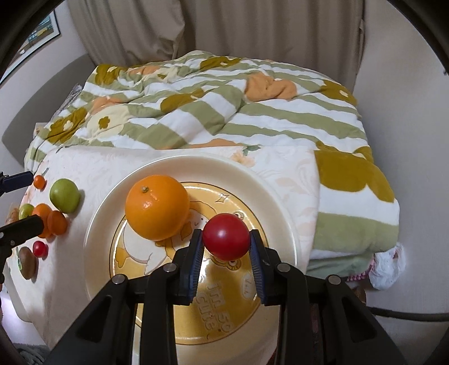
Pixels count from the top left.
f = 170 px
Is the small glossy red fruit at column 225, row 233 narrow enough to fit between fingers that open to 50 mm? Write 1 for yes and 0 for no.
1
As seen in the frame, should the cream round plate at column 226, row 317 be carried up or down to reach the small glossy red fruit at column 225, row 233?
up
